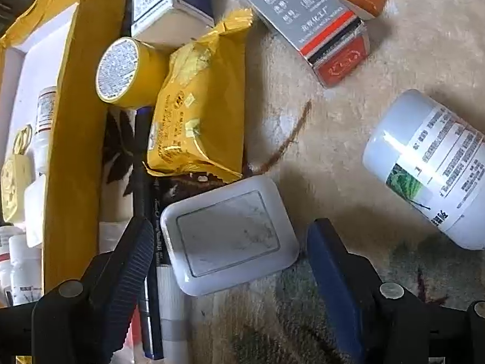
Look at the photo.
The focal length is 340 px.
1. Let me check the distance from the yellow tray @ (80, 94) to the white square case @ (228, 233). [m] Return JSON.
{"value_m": 0.140}
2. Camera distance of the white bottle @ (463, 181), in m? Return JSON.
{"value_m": 0.079}
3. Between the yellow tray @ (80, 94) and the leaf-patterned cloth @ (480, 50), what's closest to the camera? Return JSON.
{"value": "leaf-patterned cloth"}
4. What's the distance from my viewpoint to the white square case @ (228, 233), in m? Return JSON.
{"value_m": 0.123}
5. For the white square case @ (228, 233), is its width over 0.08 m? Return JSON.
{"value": false}
